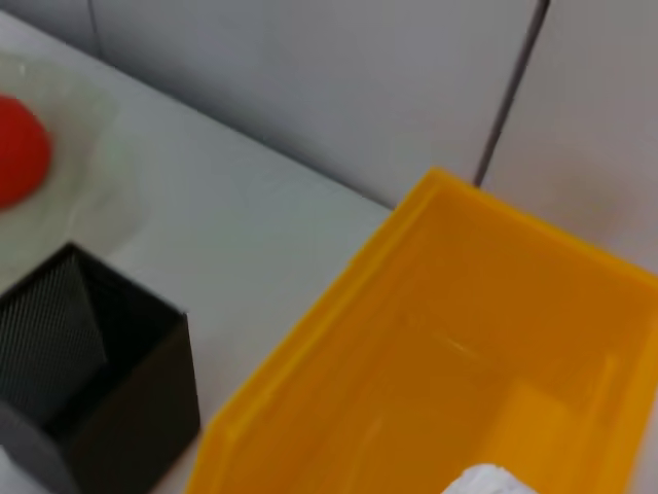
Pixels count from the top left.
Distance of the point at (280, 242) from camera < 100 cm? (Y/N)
Y
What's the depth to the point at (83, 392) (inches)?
The depth of the point at (83, 392) is 14.0 in.
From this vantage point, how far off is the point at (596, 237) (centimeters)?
The point at (596, 237) has a depth from the camera of 40.2 cm.
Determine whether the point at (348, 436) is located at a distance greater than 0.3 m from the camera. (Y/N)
Y
